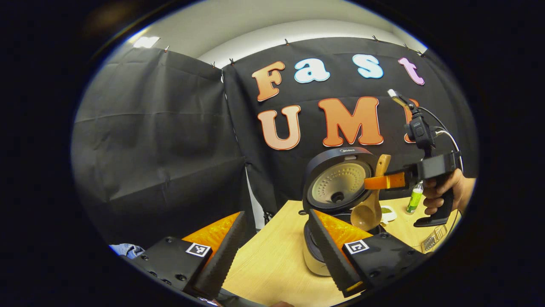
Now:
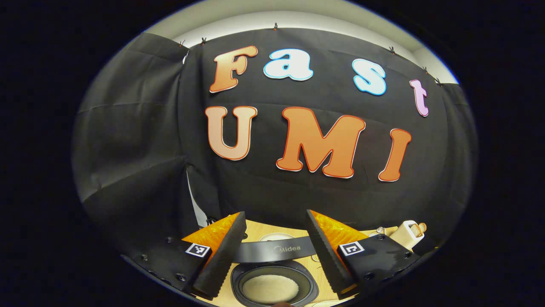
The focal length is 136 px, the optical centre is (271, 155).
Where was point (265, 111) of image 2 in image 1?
[305, 107]
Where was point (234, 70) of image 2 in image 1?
[272, 81]
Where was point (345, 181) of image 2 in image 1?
[379, 147]
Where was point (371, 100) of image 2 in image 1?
[376, 82]
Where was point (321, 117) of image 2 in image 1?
[346, 102]
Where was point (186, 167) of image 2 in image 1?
[245, 166]
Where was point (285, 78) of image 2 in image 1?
[312, 81]
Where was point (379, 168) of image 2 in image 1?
[402, 132]
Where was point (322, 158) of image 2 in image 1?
[356, 131]
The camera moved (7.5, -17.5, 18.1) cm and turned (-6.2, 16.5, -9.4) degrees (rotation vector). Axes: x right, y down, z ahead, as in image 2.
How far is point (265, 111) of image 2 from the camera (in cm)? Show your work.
In image 1: (305, 107)
Lens distortion: too large to triangulate
Estimated depth ≈ 58.1 cm
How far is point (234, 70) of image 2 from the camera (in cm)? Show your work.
In image 1: (272, 81)
Lens distortion: too large to triangulate
Estimated depth ≈ 57.7 cm
